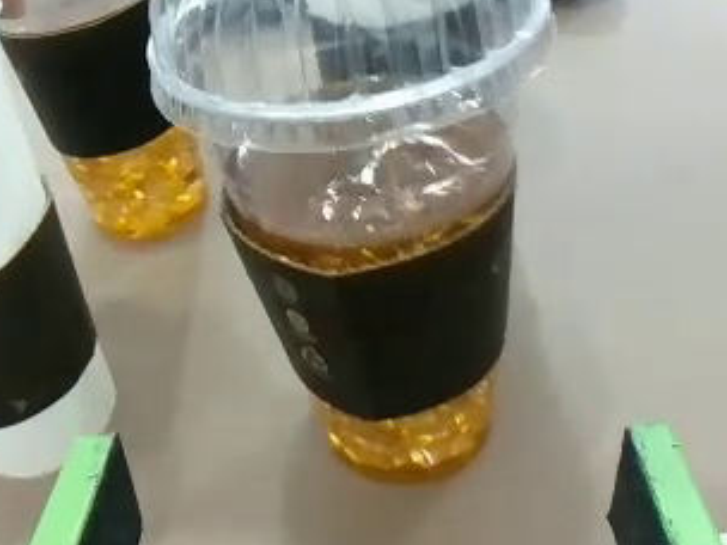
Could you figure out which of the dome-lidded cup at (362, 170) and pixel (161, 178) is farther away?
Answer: pixel (161, 178)
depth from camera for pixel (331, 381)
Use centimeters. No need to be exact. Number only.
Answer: 23
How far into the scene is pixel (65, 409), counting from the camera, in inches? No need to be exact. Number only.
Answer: 11
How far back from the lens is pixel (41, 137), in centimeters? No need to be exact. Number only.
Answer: 47
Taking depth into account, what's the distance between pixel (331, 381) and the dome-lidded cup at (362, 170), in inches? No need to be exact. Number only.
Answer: 3
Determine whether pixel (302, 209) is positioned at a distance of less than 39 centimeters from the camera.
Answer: yes
